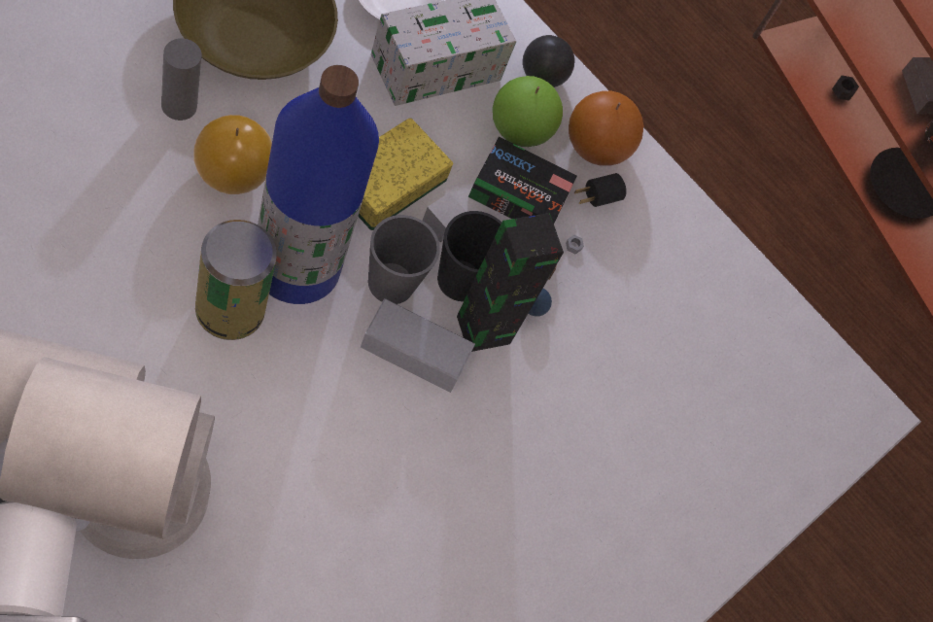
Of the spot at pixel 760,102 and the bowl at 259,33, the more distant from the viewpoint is the spot at pixel 760,102.
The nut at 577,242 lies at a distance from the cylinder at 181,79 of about 0.43m.
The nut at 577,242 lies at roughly 1.46m from the camera.
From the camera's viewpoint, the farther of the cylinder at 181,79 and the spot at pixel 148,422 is the cylinder at 181,79.
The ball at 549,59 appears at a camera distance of 1.50m.
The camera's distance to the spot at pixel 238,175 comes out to 1.35m.
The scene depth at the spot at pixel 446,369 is 1.33m.
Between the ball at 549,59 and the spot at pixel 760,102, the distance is 1.14m.
